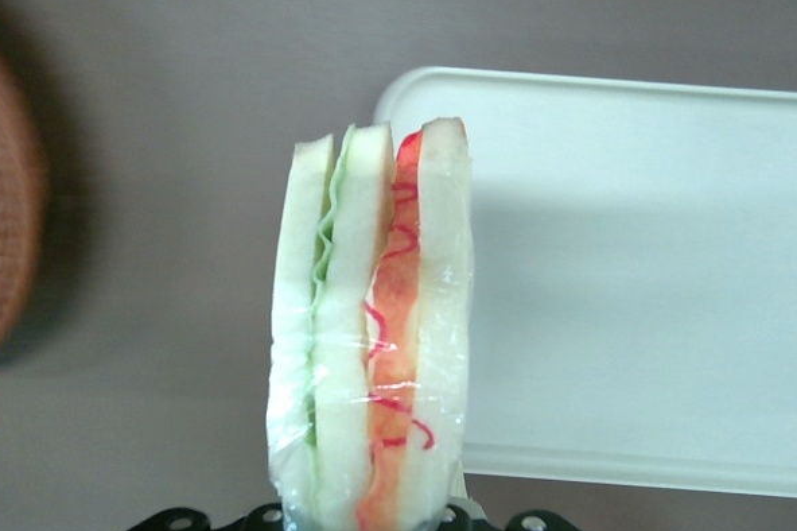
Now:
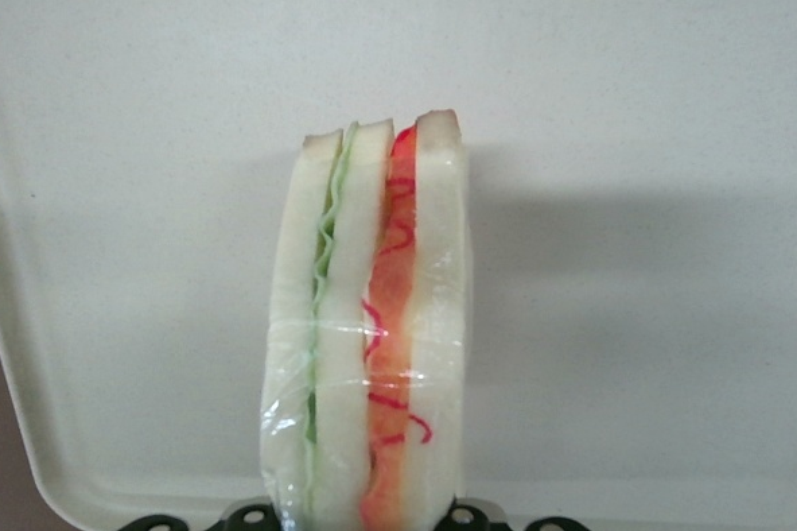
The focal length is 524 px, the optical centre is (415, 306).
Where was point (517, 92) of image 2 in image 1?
[734, 194]
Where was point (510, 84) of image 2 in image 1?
[731, 189]
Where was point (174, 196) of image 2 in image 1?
[505, 243]
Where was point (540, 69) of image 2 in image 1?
[750, 182]
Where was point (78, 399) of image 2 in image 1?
hidden
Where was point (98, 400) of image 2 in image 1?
hidden
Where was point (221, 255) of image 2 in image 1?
[526, 281]
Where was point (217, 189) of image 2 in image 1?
[534, 240]
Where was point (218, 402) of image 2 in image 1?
[499, 376]
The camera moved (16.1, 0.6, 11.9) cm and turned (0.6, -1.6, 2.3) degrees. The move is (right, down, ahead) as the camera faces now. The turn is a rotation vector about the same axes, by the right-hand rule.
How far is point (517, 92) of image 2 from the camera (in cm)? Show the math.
Same point in image 1: (734, 194)
Lens distortion: small
Corrected for the turn = (734, 194) rotated by (-0.6, 1.6, -2.3) degrees = (749, 185)
Disparity in x = 749 - 517 = 232 px
Pixels from centre = 749 - 415 = 334 px
Depth = (focal length × move right - pixels from centre × move ahead) / disparity = (524 × 16.1 - 334 × 11.9) / 232 = (8436.4 - 3974.6) / 232 = 4461.8 / 232 = 19.2 cm
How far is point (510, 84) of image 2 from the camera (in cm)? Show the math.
Same point in image 1: (731, 189)
Lens distortion: small
Corrected for the turn = (731, 189) rotated by (-0.6, 1.6, -2.3) degrees = (746, 180)
Disparity in x = 746 - 510 = 236 px
Pixels from centre = 746 - 415 = 331 px
Depth = (focal length × move right - pixels from centre × move ahead) / disparity = (524 × 16.1 - 331 × 11.9) / 236 = (8436.4 - 3938.9) / 236 = 4497.5 / 236 = 19.1 cm
